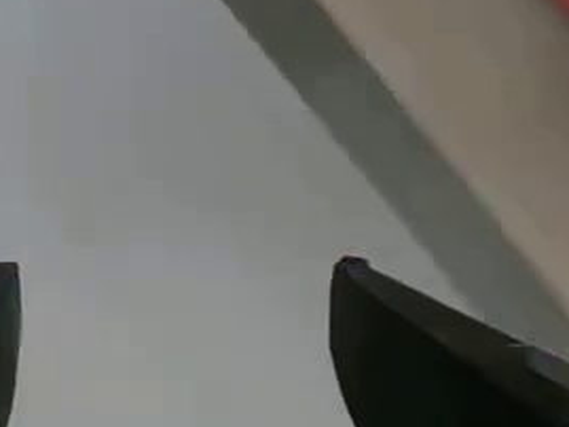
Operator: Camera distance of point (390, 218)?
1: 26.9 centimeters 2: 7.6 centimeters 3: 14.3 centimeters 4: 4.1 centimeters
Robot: 1
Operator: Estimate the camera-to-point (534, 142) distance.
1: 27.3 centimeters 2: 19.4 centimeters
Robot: 1
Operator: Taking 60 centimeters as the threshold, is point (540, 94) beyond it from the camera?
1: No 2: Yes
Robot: 1
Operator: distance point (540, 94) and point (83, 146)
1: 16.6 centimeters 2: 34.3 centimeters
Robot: 1
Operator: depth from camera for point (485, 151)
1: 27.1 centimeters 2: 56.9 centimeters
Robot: 1
